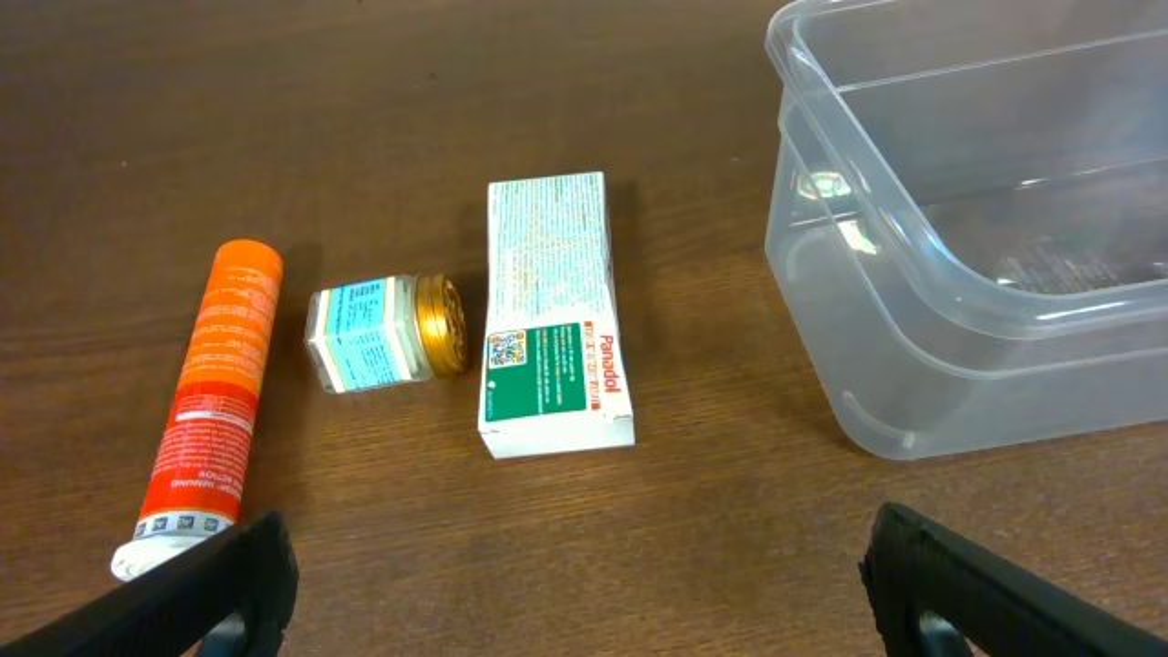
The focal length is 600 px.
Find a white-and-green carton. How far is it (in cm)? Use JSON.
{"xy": [553, 398], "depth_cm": 19.9}
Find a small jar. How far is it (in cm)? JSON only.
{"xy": [387, 325], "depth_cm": 21.2}
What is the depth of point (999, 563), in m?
0.073
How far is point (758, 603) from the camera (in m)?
0.182
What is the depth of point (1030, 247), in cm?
24.8
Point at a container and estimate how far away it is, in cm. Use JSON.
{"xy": [968, 229], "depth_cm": 25.7}
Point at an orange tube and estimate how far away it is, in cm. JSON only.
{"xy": [201, 466], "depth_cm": 19.7}
